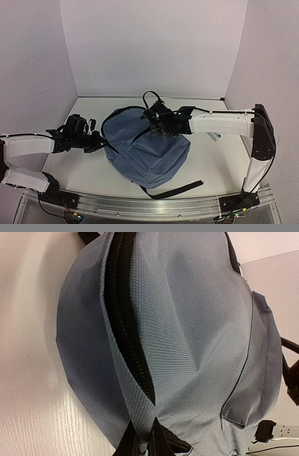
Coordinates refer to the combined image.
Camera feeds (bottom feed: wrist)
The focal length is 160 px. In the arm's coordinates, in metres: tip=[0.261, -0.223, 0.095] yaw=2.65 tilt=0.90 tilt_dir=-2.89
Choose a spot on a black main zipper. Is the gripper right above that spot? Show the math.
Black main zipper: pixel (122, 325)
Where the gripper would land: (88, 394)
Error right in the image ≈ -0.032 m (as if seen from straight overhead; perspective puts the point's pixel right of the landing spot)
Error up in the image ≈ 0.055 m
Image right, in the arm's axes = (cos(yaw), sin(yaw)) = (cos(2.65), sin(2.65)) = (-0.882, 0.472)
Image up, in the arm's axes = (-sin(yaw), cos(yaw)) = (-0.472, -0.882)
Move = error right × image right + error up × image up = -0.032 × (-0.882, 0.472) + 0.055 × (-0.472, -0.882) = (0.002, -0.064) m
New position = tip + move = (0.261, -0.223) + (0.002, -0.064) = (0.263, -0.287) m
Distance to move = √(0.002² + (-0.064)²) = 0.064 m
Lined up (within 0.02 m)? 0.064 ≥ 0.02, so no
